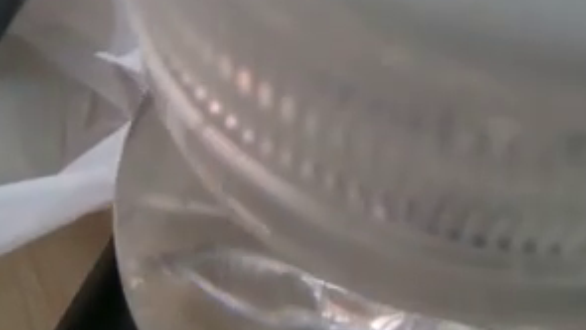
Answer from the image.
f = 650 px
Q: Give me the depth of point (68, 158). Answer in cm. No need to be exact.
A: 34 cm
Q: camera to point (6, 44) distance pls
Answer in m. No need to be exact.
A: 0.35 m
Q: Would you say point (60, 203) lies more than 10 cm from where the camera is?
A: yep
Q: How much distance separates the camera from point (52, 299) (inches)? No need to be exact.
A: 12 in
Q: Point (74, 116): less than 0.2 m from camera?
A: nope
